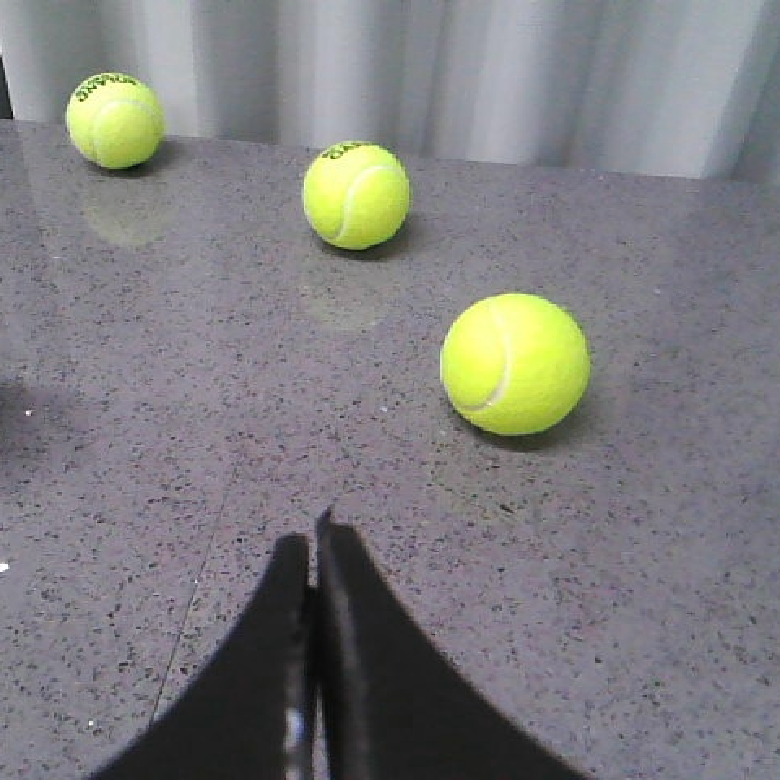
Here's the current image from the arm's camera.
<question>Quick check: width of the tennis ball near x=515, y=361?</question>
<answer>~66 millimetres</answer>
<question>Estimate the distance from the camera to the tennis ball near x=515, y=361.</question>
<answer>~352 millimetres</answer>
